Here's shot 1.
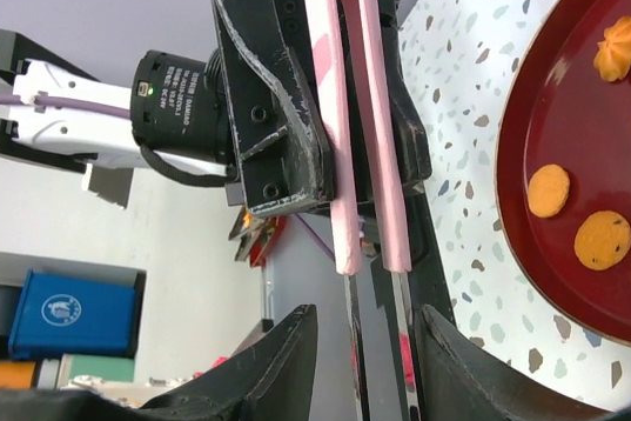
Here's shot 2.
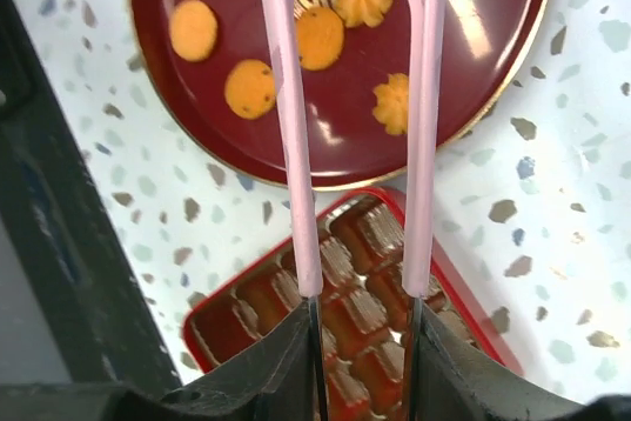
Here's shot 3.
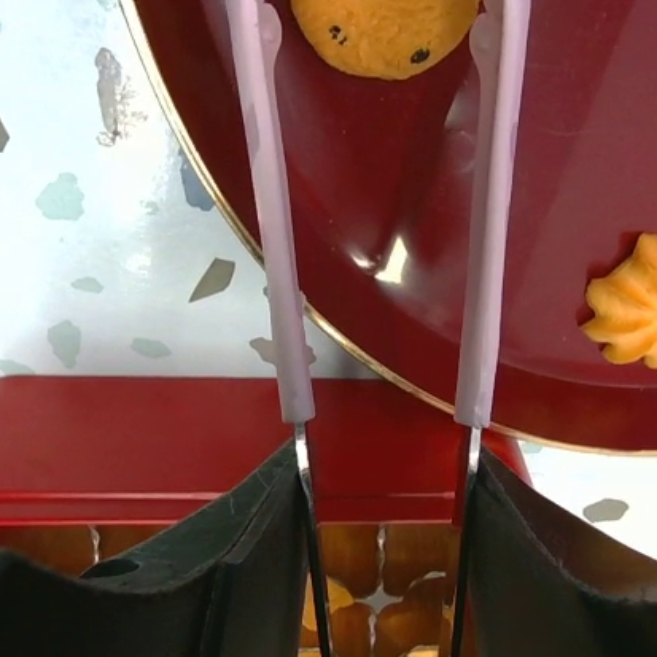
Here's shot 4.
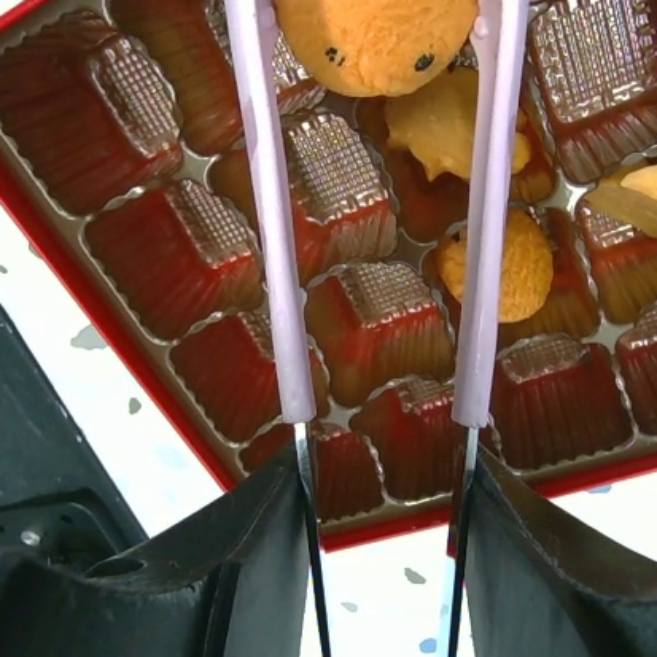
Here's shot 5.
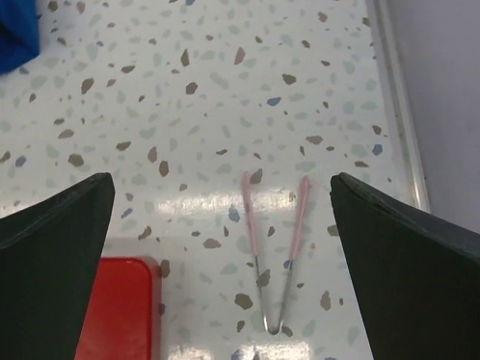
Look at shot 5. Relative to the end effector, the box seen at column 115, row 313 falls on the left.
